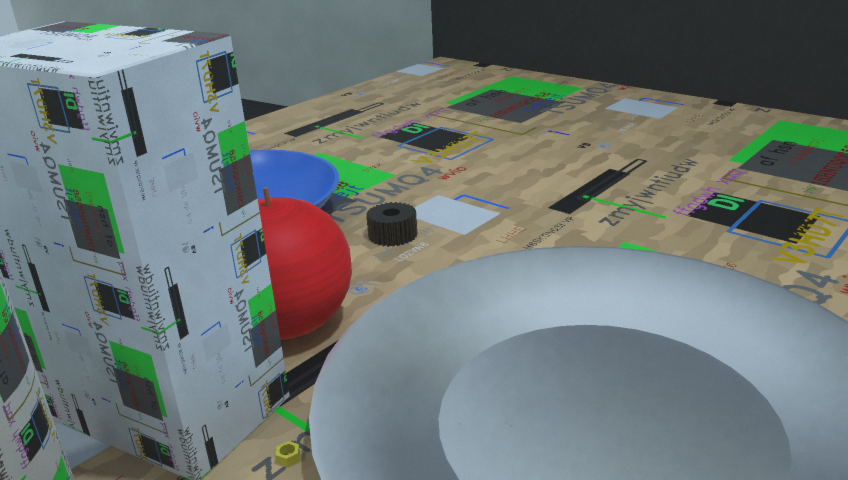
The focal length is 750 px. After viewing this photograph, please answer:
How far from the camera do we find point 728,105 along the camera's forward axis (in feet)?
2.429

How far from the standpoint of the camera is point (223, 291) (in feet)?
1.022

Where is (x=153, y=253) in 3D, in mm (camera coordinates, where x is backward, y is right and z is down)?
(-274, -99, 5)

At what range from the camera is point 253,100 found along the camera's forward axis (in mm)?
3710

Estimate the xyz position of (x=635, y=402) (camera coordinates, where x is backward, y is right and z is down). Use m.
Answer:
(-0.347, 0.098, 0.075)

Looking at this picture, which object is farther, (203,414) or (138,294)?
(203,414)

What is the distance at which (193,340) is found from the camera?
0.988ft

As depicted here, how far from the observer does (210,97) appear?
28.5cm

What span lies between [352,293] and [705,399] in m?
0.208

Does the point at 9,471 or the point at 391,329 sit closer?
the point at 9,471

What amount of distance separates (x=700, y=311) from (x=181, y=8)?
3791mm

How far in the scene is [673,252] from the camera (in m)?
0.480

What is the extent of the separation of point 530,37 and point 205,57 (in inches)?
25.74

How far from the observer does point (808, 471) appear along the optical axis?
0.301m

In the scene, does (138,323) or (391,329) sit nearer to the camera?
(138,323)

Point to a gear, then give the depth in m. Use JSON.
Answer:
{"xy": [392, 224], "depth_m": 0.498}

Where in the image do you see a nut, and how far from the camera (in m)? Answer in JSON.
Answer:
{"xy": [285, 450], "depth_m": 0.332}

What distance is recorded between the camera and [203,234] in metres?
0.295

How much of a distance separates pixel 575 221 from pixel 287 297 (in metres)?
0.236
